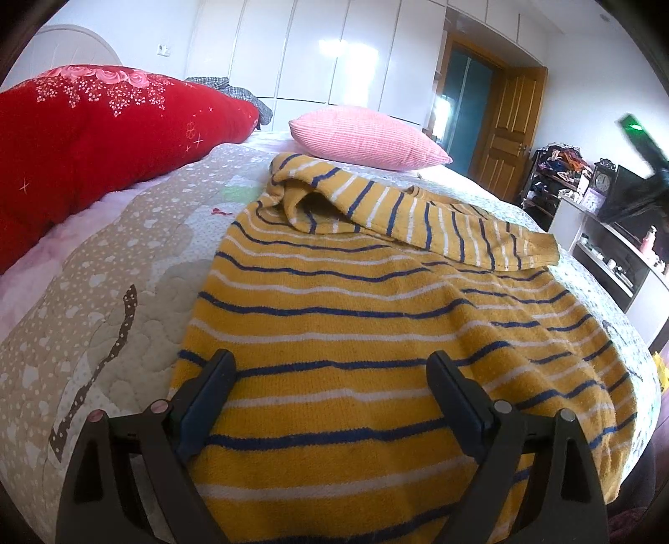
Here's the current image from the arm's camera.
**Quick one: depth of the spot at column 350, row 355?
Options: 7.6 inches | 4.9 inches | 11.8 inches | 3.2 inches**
4.9 inches

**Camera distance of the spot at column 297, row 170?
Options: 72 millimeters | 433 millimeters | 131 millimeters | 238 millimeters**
238 millimeters

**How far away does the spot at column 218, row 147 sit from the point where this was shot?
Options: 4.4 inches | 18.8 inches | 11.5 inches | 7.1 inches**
18.8 inches

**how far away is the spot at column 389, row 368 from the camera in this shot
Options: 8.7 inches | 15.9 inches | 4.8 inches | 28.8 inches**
4.8 inches

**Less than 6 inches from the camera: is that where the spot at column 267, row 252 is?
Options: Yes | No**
No

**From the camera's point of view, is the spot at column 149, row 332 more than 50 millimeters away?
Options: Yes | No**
Yes

